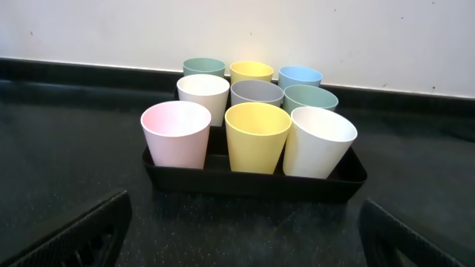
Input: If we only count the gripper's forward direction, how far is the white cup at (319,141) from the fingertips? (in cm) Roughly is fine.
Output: ~16 cm
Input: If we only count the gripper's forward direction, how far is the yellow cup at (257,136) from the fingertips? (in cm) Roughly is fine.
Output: ~15 cm
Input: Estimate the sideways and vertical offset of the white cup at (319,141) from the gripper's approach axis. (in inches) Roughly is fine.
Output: right: 3 in and down: 2 in
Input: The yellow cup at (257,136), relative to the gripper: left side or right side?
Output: right
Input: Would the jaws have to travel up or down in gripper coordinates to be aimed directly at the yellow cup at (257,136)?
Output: down
